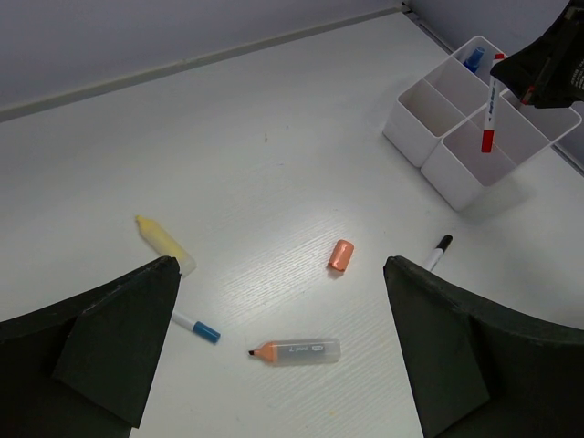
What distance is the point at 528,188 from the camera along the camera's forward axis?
577 mm

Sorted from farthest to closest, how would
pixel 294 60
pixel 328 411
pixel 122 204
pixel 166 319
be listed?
pixel 294 60 → pixel 122 204 → pixel 328 411 → pixel 166 319

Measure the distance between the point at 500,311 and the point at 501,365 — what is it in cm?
2.2

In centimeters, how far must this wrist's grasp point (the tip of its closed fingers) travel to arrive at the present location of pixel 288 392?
28.7

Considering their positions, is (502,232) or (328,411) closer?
(328,411)

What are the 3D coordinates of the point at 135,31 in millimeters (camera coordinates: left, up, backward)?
(247, 300, -550)

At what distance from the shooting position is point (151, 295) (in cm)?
12.6

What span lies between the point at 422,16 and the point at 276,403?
852mm

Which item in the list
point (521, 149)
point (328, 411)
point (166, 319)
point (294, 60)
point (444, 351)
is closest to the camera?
point (444, 351)

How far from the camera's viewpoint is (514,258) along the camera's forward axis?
0.508m

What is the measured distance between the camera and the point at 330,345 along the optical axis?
16.02 inches

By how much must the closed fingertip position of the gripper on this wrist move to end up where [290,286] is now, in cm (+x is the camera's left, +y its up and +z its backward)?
(-0.1, -6.1, -29.2)

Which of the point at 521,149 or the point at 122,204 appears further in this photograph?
the point at 521,149

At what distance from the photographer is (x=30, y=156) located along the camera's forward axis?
48.1cm

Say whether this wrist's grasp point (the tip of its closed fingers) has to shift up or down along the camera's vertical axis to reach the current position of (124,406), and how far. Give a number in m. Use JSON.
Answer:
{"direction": "down", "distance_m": 0.038}

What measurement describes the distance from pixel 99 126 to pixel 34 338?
0.534m

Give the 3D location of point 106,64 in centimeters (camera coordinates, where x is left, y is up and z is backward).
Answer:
(30.2, 25.6, -56.6)

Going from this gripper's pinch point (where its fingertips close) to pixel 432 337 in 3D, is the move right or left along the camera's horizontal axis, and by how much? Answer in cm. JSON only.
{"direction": "right", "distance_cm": 4.5}

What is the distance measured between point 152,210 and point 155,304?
36.7cm

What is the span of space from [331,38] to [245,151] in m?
0.335

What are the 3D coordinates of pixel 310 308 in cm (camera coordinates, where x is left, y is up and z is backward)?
(-2.0, -10.2, -43.2)

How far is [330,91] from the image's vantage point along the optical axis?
62.3cm

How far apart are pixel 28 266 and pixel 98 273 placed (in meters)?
0.078

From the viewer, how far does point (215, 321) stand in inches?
16.12

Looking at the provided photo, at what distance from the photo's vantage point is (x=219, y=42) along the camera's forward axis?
25.37 inches

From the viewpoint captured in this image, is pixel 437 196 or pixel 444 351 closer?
pixel 444 351

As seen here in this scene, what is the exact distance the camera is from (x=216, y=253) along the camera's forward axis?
1.475 ft
